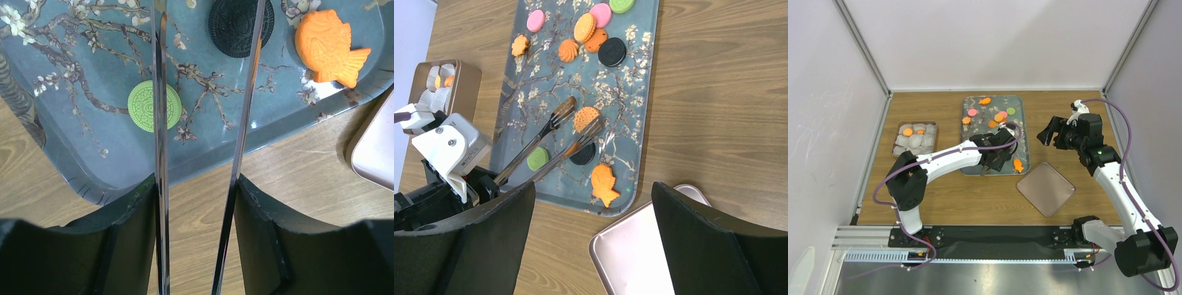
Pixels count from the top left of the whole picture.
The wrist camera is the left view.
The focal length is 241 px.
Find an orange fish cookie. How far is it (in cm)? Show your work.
Position in the image: (329, 46)
Endpoints: (302, 17), (356, 81)
Size in pixels = sqrt((356 - 302)^2 + (81 - 17)^2) = 84 px
Actual size: about 6.2 cm
Depth = focal length * actual size / size in pixels = 241 * 6.2 / 84 = 17.8 cm
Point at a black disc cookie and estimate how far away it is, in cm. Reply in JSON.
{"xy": [237, 21], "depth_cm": 17.1}
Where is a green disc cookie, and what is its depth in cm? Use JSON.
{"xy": [141, 107], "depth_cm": 20.4}
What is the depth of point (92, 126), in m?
0.226
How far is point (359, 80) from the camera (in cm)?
18.3
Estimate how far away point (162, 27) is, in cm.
18.5
